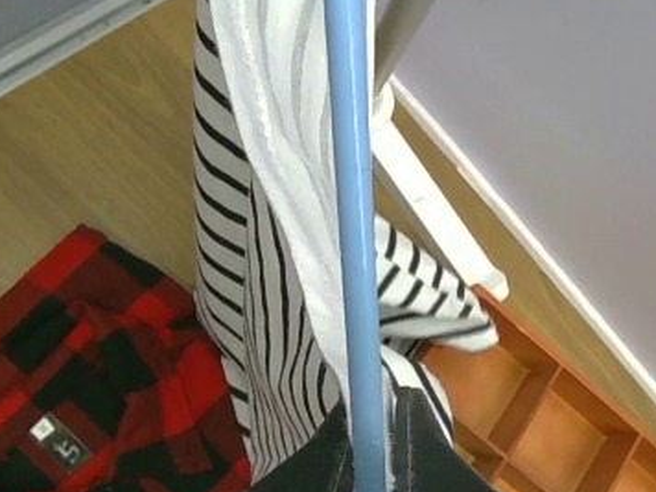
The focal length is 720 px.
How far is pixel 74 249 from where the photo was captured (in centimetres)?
47.6

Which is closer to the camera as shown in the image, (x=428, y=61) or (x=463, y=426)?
(x=463, y=426)

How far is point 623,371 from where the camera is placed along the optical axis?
587mm

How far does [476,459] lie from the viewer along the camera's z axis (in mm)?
511

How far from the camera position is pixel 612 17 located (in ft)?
1.370

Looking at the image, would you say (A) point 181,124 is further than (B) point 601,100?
Yes

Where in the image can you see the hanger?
[347,140]

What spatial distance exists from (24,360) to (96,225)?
0.104m

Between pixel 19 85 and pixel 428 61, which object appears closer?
pixel 19 85

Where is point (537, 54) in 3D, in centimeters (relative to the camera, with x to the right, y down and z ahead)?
(14.0, -12.8, 48.0)

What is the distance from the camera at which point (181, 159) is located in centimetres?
53.2

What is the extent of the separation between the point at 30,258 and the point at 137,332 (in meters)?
0.088

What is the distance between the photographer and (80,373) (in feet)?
1.484

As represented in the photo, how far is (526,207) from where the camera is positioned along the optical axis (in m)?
0.584

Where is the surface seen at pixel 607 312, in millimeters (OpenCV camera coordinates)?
(235, 55, 583)

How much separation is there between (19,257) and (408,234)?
0.270 metres

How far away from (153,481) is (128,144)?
23.0 centimetres

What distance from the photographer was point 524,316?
573 mm
